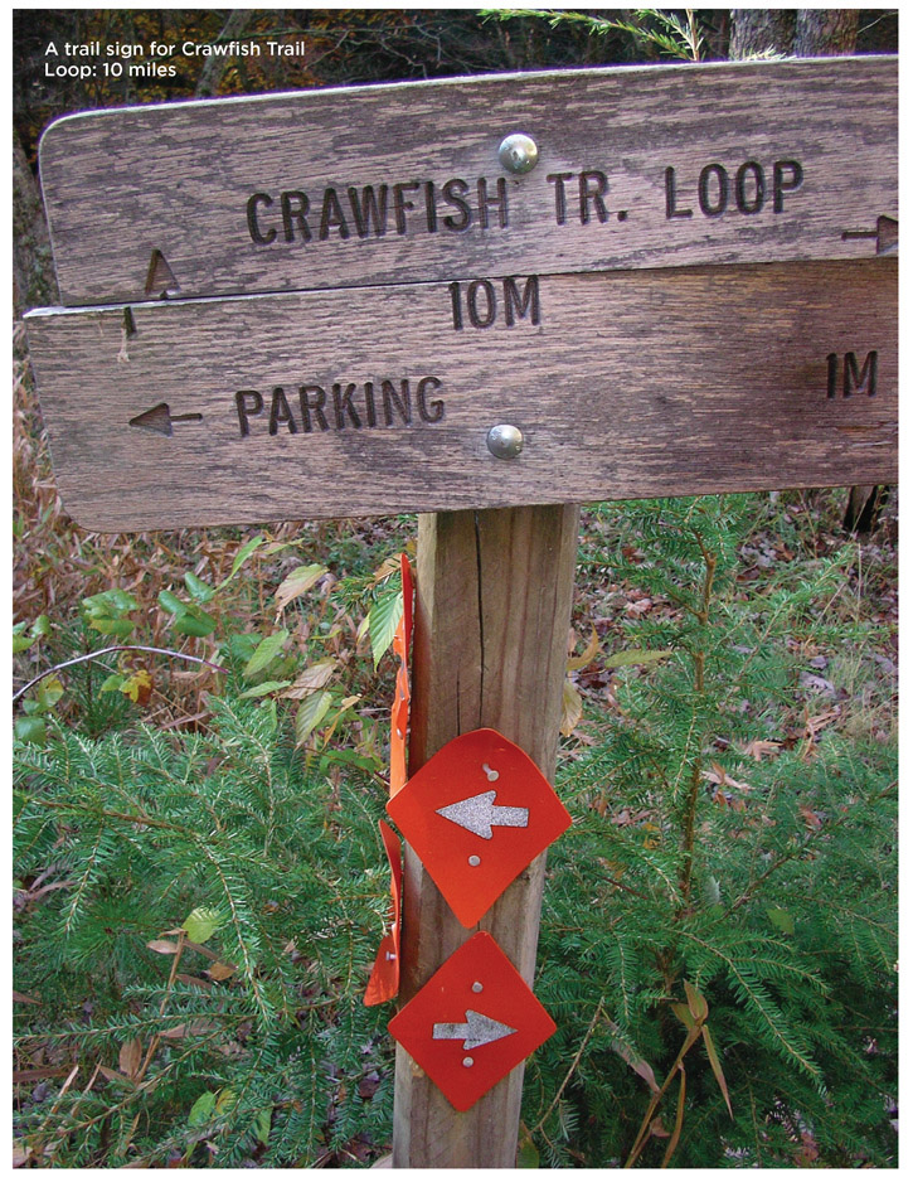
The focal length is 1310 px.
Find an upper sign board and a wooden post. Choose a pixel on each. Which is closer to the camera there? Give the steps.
Upper sign board: at (462, 189), depth: about 76.4 cm
Wooden post: at (453, 696), depth: about 94.5 cm
Depths: 76.4 < 94.5
Closer: upper sign board
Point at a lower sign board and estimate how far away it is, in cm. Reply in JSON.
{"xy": [474, 391], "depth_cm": 79.3}
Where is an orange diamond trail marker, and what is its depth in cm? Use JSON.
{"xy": [477, 818], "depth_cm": 96.1}
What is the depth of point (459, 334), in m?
0.784
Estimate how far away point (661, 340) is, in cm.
79.6
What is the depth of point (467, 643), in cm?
93.1
